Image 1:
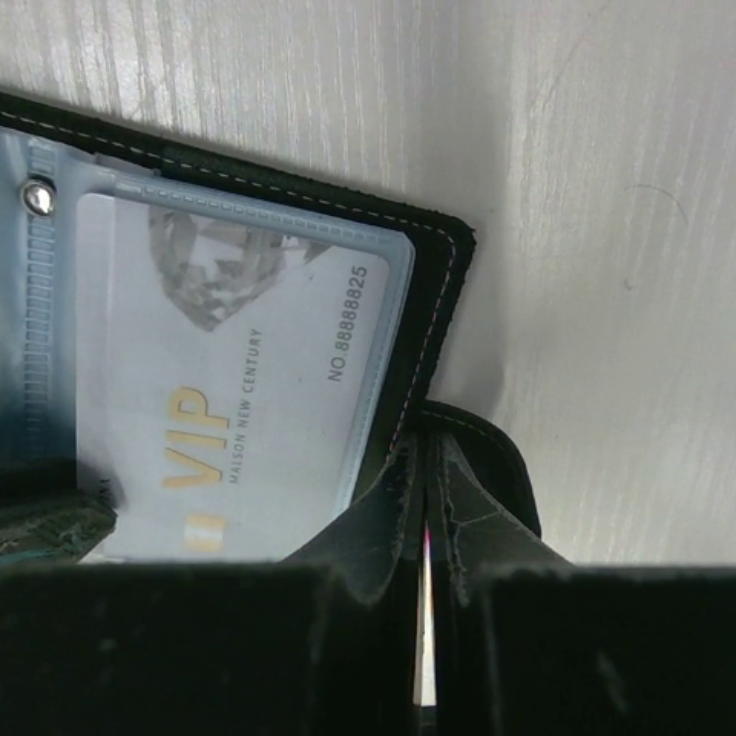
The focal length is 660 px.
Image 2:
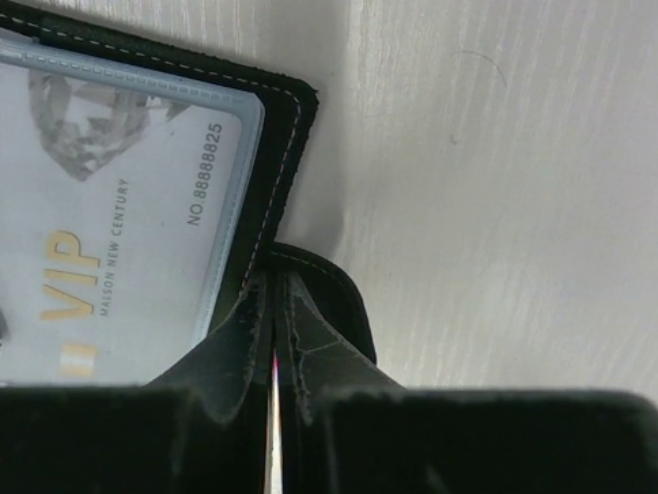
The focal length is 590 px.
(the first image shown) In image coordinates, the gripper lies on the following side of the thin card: right.
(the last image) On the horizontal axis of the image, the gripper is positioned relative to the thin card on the right.
